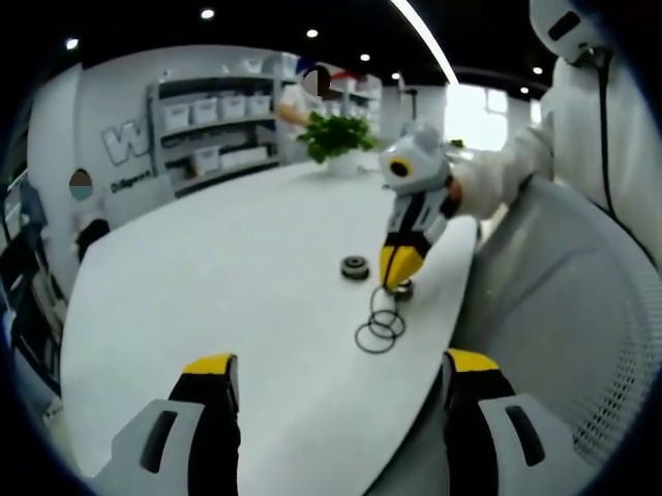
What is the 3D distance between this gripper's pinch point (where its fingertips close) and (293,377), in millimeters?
102

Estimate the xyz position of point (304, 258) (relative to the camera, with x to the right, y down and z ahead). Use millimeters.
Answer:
(-54, 10, 366)

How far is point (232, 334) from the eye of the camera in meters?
0.23

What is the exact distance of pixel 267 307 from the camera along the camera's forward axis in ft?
0.88

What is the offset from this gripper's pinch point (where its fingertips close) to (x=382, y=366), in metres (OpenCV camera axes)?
(0.041, 0.053, 0.078)

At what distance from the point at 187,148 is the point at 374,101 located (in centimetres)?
374.7

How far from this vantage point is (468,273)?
1.033 ft

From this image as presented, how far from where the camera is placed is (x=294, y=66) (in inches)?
81.89

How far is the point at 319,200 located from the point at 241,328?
476 mm

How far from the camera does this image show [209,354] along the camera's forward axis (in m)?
0.20

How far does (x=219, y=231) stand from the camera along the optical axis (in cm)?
48.2

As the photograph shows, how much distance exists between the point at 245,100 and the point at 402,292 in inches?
99.41

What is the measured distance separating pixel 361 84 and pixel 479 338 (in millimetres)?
4680

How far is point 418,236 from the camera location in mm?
223

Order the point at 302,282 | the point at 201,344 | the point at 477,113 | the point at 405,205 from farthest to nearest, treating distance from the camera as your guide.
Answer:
the point at 477,113, the point at 302,282, the point at 405,205, the point at 201,344

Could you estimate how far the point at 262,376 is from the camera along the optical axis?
18.2 cm

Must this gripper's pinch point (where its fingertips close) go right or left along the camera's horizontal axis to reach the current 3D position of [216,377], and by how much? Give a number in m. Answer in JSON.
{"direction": "left", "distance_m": 0.056}

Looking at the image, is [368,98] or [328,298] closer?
[328,298]

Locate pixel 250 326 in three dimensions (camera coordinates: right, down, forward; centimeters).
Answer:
(-10.3, 8.8, 24.0)

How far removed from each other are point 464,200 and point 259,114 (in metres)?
2.48

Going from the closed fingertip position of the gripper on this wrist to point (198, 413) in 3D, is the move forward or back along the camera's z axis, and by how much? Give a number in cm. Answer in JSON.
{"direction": "back", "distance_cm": 6.6}

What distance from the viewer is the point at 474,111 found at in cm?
338.1

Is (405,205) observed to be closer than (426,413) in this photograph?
No

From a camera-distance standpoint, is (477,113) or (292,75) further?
(477,113)

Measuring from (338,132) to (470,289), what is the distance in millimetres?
780

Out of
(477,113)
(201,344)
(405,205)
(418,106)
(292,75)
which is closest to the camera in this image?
(201,344)

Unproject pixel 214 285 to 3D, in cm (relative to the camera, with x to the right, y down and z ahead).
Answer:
(-19.1, 5.1, 30.4)
